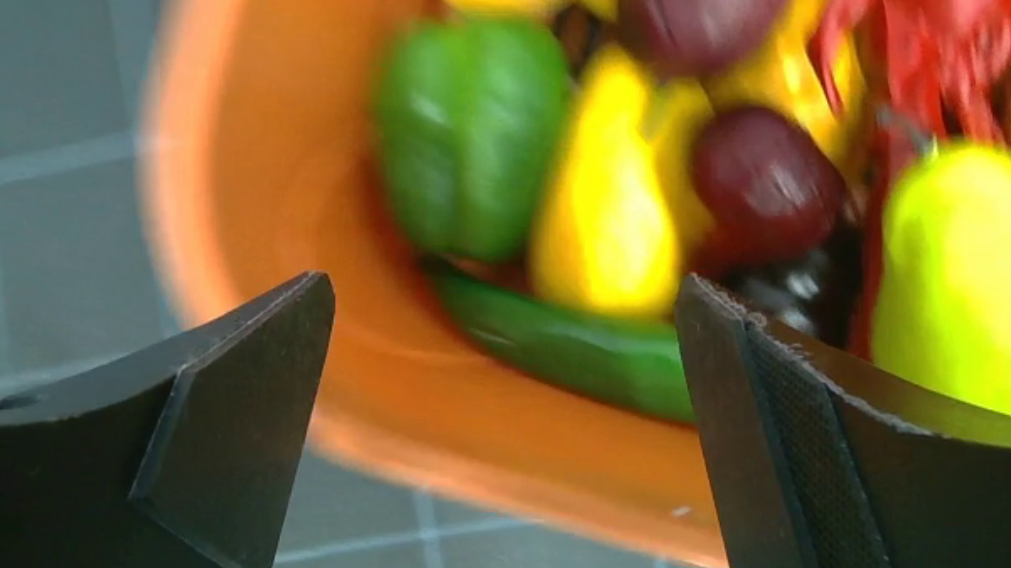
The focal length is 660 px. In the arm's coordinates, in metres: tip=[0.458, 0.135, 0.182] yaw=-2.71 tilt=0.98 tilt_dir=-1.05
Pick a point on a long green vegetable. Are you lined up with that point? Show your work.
Long green vegetable: at (561, 342)
Where the gripper would land if it went straight down: (534, 290)
Gap right in the picture ≈ 0.010 m
Gap up in the picture ≈ -0.016 m
Picture right, in the arm's axes = (cos(yaw), sin(yaw)) = (cos(-2.71), sin(-2.71)) = (-0.908, -0.418)
Picture up, in the arm's axes = (-sin(yaw), cos(yaw)) = (0.418, -0.908)
Move = gap right * picture right + gap up * picture up = 0.010 * (-0.908, -0.418) + (-0.016) * (0.418, -0.908) = (-0.016, 0.010) m
Target = tip + move = (0.458, 0.135) + (-0.016, 0.010) = (0.442, 0.145) m
Length of the move = sqrt((-0.016)^2 + 0.010^2) = 0.019 m
Lined up (within 0.02 m)? 0.019 < 0.02, so yes
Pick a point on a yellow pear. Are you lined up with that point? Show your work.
Yellow pear: at (604, 216)
Where the gripper would land if it went straight down: (534, 290)
Gap right in the picture ≈ 0.024 m
Gap up in the picture ≈ 0.025 m
Picture right, in the arm's axes = (cos(yaw), sin(yaw)) = (cos(-2.71), sin(-2.71)) = (-0.908, -0.418)
Picture up, in the arm's axes = (-sin(yaw), cos(yaw)) = (0.418, -0.908)
Move = gap right * picture right + gap up * picture up = 0.024 * (-0.908, -0.418) + 0.025 * (0.418, -0.908) = (-0.011, -0.033) m
Target = tip + move = (0.458, 0.135) + (-0.011, -0.033) = (0.447, 0.102) m
Length of the move = sqrt((-0.011)^2 + (-0.033)^2) = 0.035 m
Lined up (within 0.02 m)? 0.035 >= 0.02, so no
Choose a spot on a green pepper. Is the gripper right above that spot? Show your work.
Green pepper: at (469, 132)
Where the gripper would land if it went straight down: (534, 290)
Gap right in the picture ≈ -0.021 m
Gap up in the picture ≈ 0.054 m
Picture right, in the arm's axes = (cos(yaw), sin(yaw)) = (cos(-2.71), sin(-2.71)) = (-0.908, -0.418)
Picture up, in the arm's axes = (-sin(yaw), cos(yaw)) = (0.418, -0.908)
Move = gap right * picture right + gap up * picture up = -0.021 * (-0.908, -0.418) + 0.054 * (0.418, -0.908) = (0.042, -0.040) m
Target = tip + move = (0.458, 0.135) + (0.042, -0.040) = (0.500, 0.095) m
Length of the move = sqrt(0.042^2 + (-0.040)^2) = 0.058 m
Lined up (within 0.02 m)? 0.058 >= 0.02, so no
